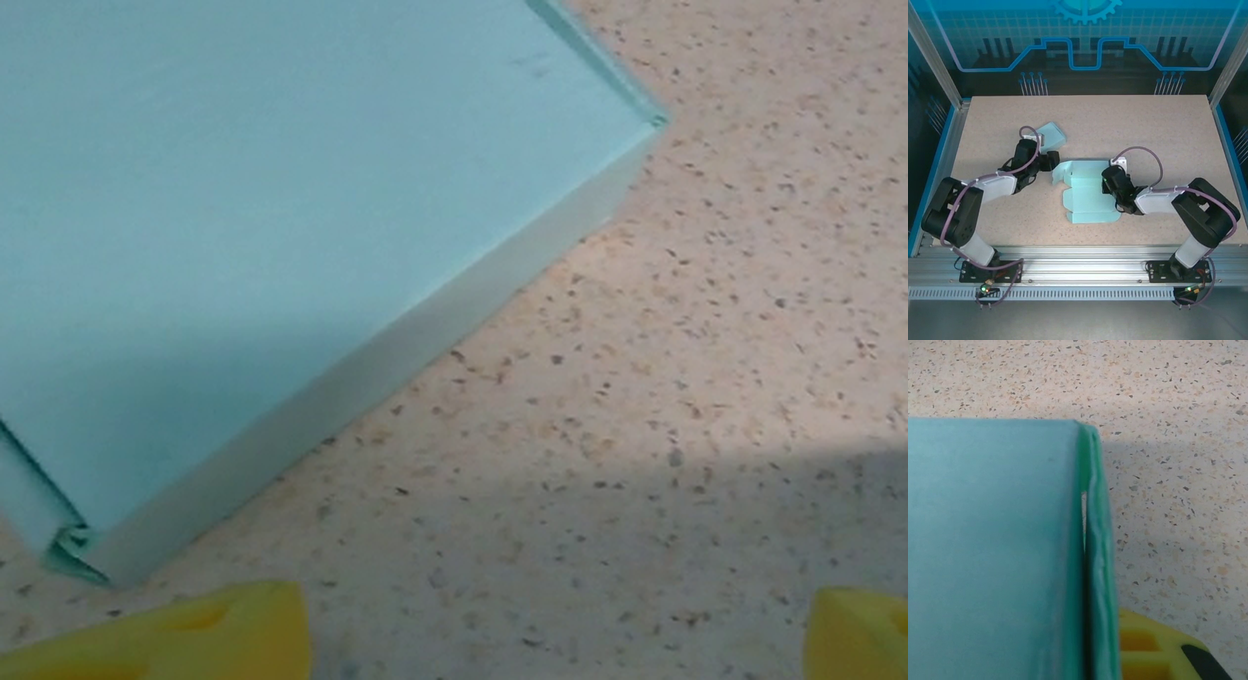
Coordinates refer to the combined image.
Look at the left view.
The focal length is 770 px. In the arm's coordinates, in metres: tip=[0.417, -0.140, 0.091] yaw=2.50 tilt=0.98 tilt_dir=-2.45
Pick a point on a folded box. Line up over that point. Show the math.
Folded box: pixel (252, 206)
Going straight down, the gripper lands at: (436, 668)
Offset right in the picture ≈ -0.048 m
Offset up in the picture ≈ 0.075 m
Picture right, in the arm's axes = (cos(yaw), sin(yaw)) = (cos(2.50), sin(2.50)) = (-0.801, 0.598)
Picture up, in the arm's axes = (-sin(yaw), cos(yaw)) = (-0.598, -0.801)
Move = offset right × picture right + offset up × picture up = -0.048 × (-0.801, 0.598) + 0.075 × (-0.598, -0.801) = (-0.006, -0.089) m
New position = tip + move = (0.417, -0.140) + (-0.006, -0.089) = (0.411, -0.229) m
Distance to move = √((-0.006)² + (-0.089)²) = 0.089 m
Lined up before the move (within 0.02 m)? 0.089 ≥ 0.02, so no
